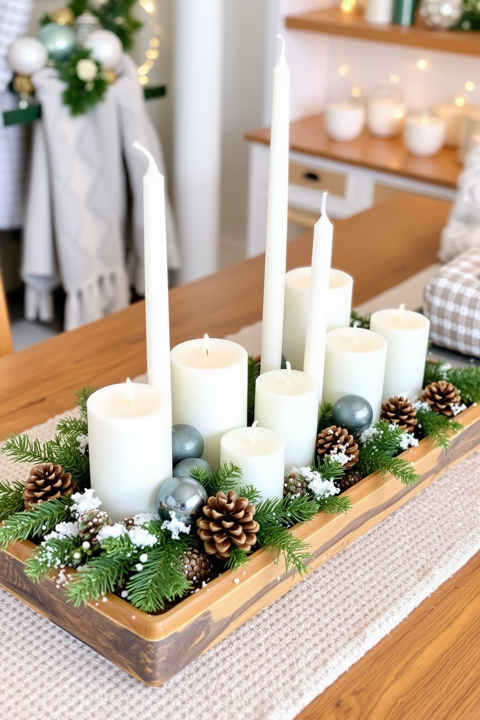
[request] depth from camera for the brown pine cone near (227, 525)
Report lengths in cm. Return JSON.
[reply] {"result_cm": 105.5}
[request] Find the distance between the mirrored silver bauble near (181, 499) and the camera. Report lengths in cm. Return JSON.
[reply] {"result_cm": 106.9}
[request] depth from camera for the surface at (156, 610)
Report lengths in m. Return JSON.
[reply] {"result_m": 1.009}
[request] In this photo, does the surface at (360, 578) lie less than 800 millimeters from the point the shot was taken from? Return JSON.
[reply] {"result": false}
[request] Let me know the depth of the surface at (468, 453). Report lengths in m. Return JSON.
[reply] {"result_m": 1.377}
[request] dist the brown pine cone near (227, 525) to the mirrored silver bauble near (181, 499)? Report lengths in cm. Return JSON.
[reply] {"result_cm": 4.8}
